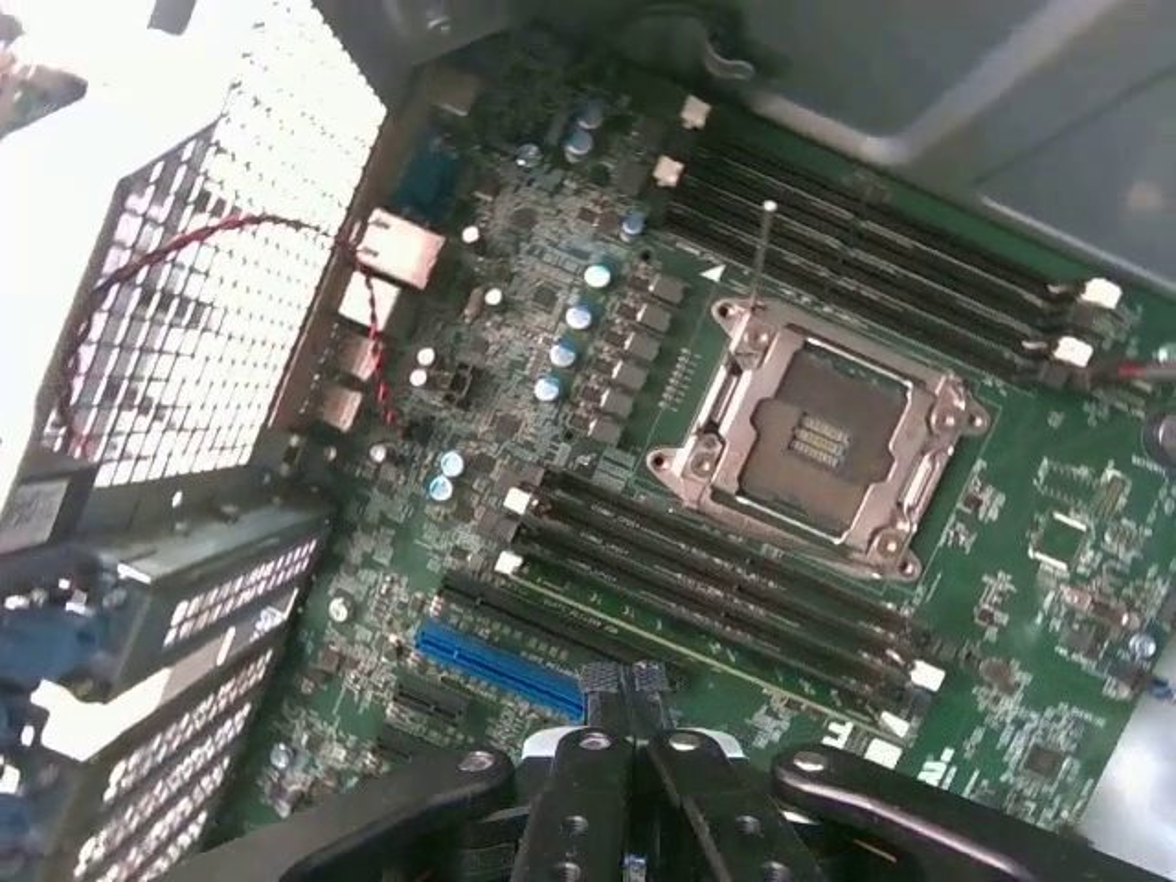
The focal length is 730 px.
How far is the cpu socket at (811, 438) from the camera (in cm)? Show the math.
True size ~ 8.4 cm
Edges: (708, 394), (933, 490)
Size in the image = sqrt((933 - 708)**2 + (490 - 394)**2) = 245 px
Distance = focal length * true size / size in the image = 730 * 8.4 / 245 = 25.0 cm
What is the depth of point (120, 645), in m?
0.146
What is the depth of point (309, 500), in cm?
24.5
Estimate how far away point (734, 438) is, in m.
0.244
